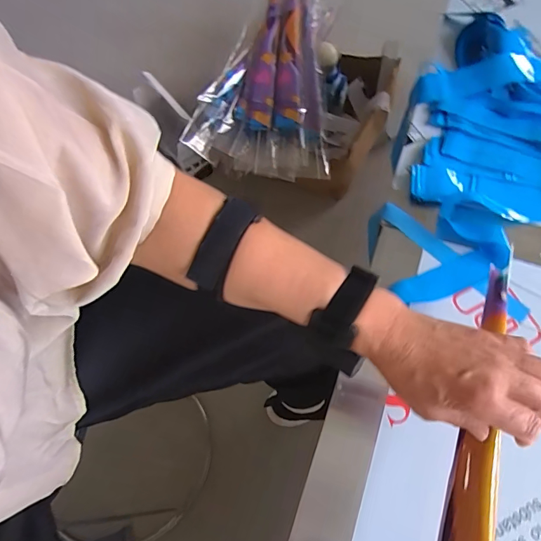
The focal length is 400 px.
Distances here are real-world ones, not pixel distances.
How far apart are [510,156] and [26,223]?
563mm

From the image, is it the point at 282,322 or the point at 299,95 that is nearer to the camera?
the point at 282,322

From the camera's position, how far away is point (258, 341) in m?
0.42

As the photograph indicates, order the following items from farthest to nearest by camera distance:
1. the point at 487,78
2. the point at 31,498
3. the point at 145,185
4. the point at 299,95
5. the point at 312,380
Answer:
the point at 299,95, the point at 487,78, the point at 312,380, the point at 31,498, the point at 145,185

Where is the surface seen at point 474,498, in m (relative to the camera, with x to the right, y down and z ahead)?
(0.155, 0.175, 0.275)

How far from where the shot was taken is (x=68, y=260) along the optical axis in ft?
0.80

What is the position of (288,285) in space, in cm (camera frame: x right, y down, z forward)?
(1.4, 1.2, 29.0)

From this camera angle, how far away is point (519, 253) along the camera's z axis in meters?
0.47

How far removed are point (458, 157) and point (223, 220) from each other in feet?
1.31

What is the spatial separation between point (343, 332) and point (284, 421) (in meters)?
0.62

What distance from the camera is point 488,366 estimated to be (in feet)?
0.83

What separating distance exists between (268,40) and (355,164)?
1.238 ft

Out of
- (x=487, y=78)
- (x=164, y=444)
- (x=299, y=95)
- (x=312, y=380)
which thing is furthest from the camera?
(x=299, y=95)

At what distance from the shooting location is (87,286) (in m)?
0.29

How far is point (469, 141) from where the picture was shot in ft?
1.84

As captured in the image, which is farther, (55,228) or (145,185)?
(145,185)

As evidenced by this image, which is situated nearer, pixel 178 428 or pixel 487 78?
pixel 487 78

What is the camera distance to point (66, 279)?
25.3 cm

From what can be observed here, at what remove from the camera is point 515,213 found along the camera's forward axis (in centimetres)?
49.5

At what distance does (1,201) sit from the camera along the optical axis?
0.719 ft

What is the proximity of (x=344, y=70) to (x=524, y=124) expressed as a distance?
806 mm

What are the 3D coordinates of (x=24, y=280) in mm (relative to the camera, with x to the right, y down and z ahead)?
(-137, 8, 250)

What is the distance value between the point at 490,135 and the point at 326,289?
1.427 ft
